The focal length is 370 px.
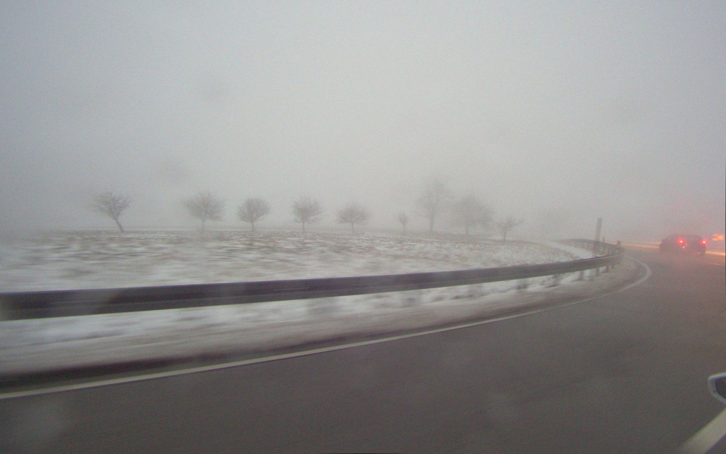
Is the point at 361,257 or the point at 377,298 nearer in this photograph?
the point at 377,298

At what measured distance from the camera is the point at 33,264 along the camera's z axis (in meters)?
11.0

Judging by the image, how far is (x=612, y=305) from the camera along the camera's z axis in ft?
26.9

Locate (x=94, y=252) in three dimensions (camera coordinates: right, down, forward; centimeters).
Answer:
(-1123, 90, 1542)

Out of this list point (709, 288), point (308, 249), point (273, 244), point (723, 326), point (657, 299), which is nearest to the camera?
point (723, 326)

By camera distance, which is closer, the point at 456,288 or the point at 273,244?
the point at 456,288

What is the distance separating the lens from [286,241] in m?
25.8

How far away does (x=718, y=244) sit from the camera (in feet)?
100.0

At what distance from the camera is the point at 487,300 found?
7.95 m

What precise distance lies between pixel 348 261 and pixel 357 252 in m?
4.22

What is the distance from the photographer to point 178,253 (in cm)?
1569

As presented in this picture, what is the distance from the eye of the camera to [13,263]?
11.2m

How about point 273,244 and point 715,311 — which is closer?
point 715,311

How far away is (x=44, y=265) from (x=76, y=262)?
2.73 ft

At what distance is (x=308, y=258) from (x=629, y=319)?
1187 centimetres

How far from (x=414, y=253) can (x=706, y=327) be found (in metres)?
14.5

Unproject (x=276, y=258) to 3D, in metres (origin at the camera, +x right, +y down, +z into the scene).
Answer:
(-3.68, 1.14, 15.31)

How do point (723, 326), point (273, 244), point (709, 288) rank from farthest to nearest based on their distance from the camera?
point (273, 244) > point (709, 288) > point (723, 326)

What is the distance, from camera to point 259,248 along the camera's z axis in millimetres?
19874

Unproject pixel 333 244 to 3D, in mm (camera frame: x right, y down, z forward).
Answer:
(-2170, 947, 25162)

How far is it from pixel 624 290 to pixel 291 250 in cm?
1459

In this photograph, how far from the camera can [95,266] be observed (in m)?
10.8

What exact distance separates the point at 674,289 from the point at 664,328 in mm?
5824
